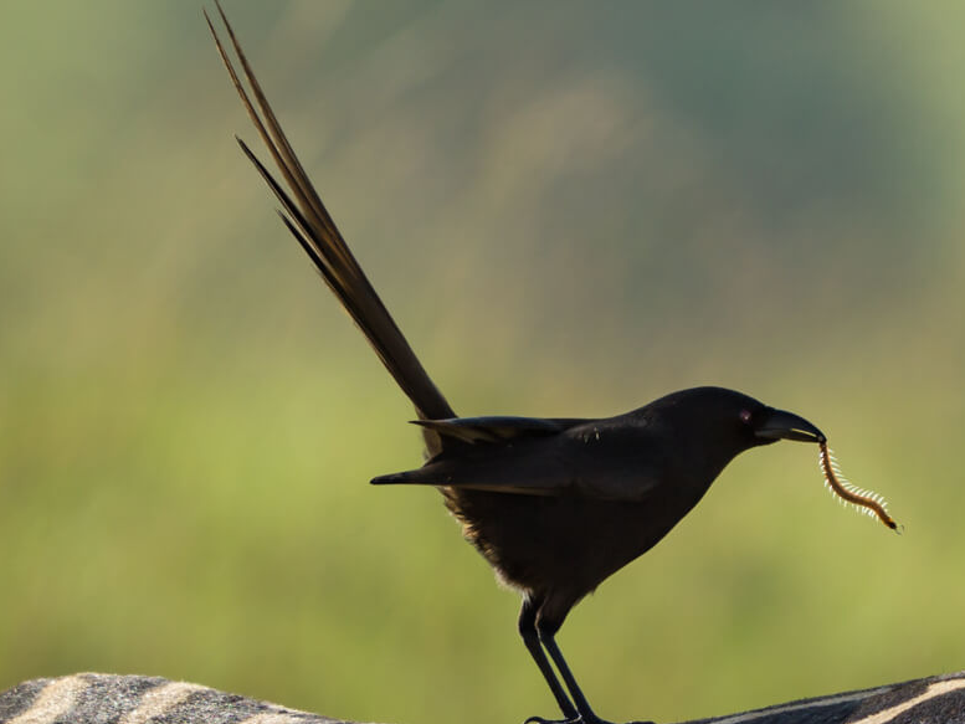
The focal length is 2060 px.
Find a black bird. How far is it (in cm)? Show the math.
Position in the image: (534, 461)
Edge pixels: (206, 14), (641, 723)
Size in pixels = sqrt((641 - 206)^2 + (723 - 14)^2) = 832 px
Real size ≈ 38.0 cm
Distance = focal length * real size / size in pixels = 2060 * 38.0 / 832 = 94.1 cm
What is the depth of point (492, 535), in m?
0.950
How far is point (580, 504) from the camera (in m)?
0.930
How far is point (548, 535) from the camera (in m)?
0.940
